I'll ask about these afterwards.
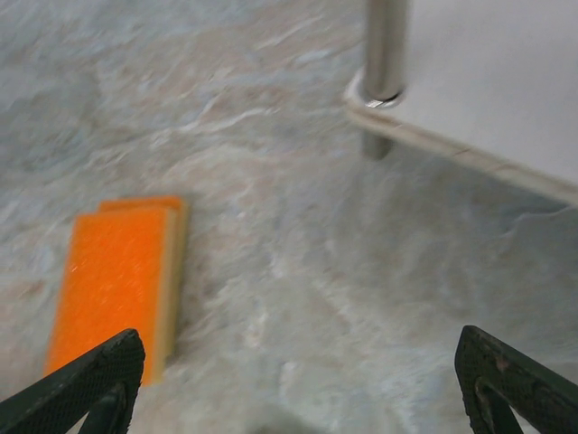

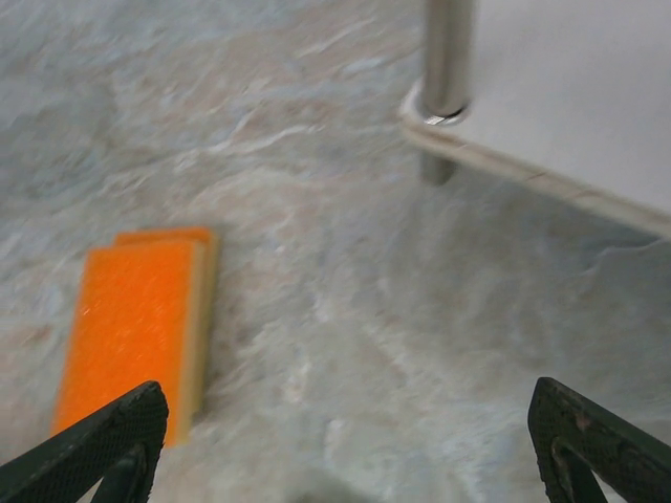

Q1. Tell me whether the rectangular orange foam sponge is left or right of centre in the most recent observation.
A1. left

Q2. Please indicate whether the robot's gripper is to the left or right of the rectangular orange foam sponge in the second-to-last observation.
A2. right

